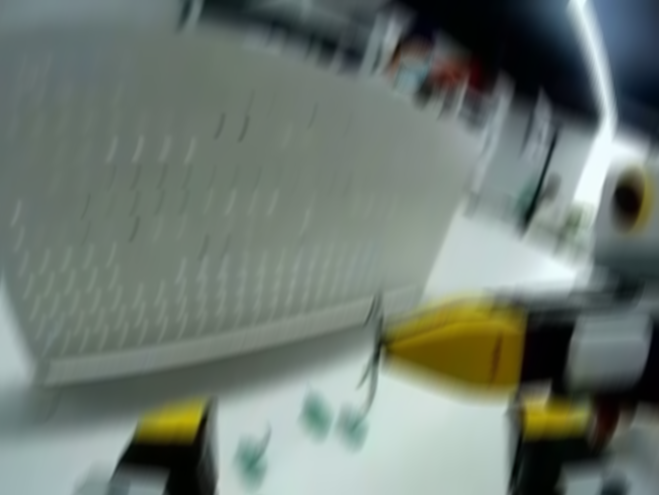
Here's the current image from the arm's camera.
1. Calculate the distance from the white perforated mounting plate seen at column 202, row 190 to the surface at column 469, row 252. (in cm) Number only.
98.9
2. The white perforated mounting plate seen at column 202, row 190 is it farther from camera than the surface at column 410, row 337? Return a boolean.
True
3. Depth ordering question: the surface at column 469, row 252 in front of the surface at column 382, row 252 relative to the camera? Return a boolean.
False
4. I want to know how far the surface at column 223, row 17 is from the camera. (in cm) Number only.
199.0
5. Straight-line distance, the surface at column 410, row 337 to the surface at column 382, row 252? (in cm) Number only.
42.4
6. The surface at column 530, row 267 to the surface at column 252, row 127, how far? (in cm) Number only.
120.1
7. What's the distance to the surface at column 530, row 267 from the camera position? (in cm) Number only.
110.0
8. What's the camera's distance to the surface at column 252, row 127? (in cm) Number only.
30.1
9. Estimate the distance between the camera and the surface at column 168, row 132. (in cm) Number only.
25.4
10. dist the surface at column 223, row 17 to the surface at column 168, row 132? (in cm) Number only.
256.1
